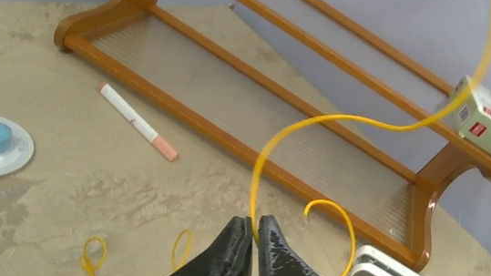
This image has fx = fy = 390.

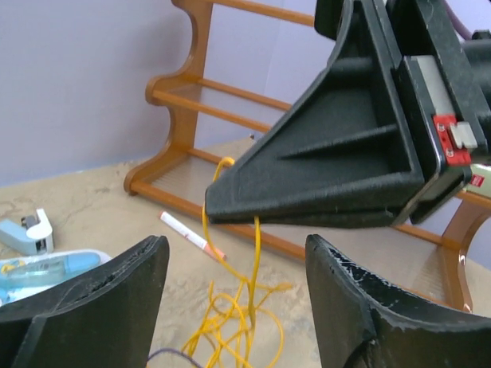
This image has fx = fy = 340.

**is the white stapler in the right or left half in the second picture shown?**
left

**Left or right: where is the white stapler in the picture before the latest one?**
right

